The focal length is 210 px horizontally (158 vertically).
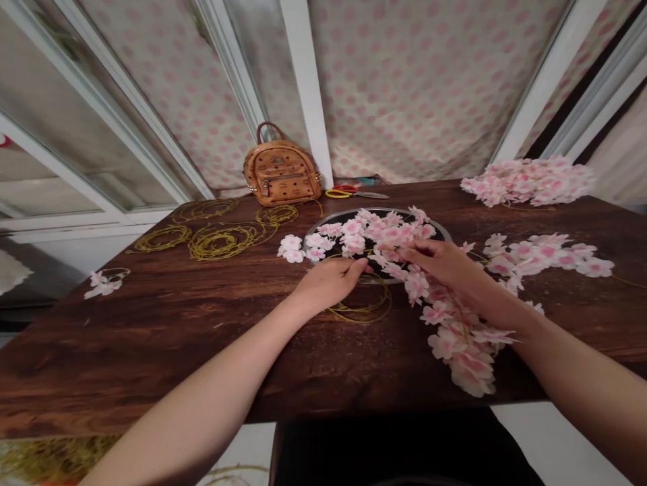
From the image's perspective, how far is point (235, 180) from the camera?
78.9 cm

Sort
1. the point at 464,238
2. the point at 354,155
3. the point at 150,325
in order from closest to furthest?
the point at 150,325, the point at 464,238, the point at 354,155

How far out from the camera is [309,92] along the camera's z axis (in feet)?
1.65

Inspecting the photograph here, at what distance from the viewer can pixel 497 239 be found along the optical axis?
371mm

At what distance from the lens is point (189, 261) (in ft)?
1.55

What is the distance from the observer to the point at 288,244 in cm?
41.9

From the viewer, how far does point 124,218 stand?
88.1 cm

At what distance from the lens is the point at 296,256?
0.41 metres

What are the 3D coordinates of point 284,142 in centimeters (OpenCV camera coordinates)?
(-10.4, -36.3, 57.7)

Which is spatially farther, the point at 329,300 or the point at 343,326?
the point at 343,326

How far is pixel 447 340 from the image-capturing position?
0.758 ft

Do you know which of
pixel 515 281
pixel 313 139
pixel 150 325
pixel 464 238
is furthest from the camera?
pixel 313 139

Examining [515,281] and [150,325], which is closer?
[515,281]

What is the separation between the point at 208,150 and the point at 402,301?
79.8 cm

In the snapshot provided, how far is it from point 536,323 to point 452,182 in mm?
636

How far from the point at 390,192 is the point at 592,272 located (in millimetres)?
495

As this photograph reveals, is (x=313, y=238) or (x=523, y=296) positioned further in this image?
(x=313, y=238)

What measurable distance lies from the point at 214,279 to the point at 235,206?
35.8 centimetres

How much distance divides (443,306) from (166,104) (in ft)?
2.94

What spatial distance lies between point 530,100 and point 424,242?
27.82 inches

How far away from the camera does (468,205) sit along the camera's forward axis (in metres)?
0.52

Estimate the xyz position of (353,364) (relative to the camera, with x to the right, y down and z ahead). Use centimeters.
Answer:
(3.7, 19.7, 25.8)

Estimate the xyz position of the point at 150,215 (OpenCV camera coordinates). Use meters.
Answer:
(-0.669, -0.144, 0.872)
